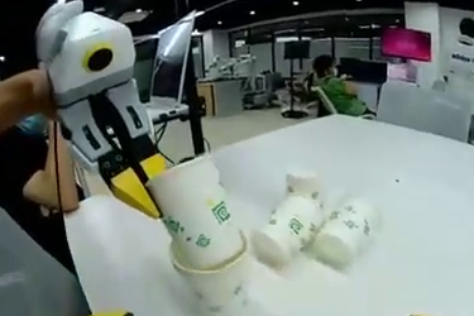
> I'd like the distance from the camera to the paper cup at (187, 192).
200 mm
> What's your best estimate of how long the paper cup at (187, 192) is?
86 mm
